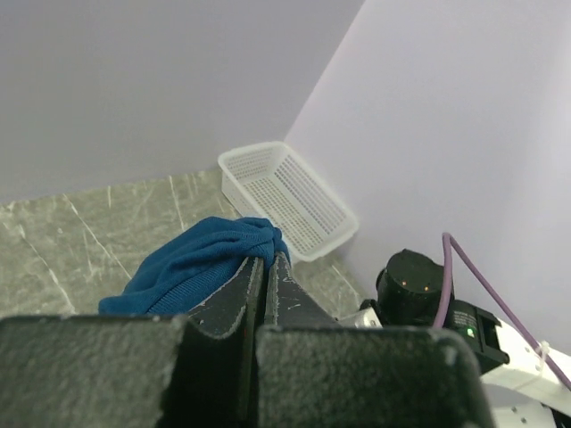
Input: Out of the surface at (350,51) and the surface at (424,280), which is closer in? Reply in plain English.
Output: The surface at (424,280).
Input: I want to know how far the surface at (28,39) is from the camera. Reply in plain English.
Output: 481 mm or so.
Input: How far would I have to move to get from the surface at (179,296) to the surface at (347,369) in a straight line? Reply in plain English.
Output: About 118 mm.
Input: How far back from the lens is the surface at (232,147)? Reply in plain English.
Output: 953 mm from the camera.
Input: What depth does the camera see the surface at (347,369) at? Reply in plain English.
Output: It's 31 mm away.
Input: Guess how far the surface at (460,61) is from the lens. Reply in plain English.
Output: About 690 mm from the camera.
